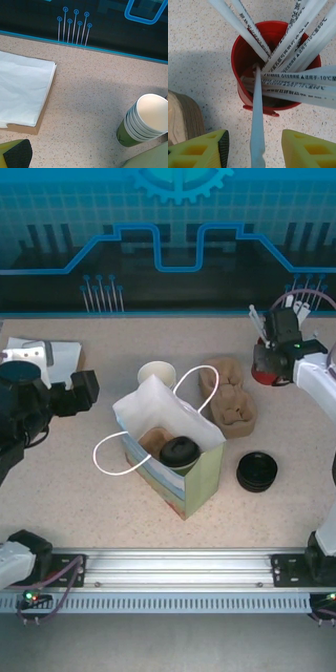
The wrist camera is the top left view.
- the bag at pixel (160,162) left or right of hand: right
- the bag at pixel (160,162) along-axis offset from the fingertips (cm): 8
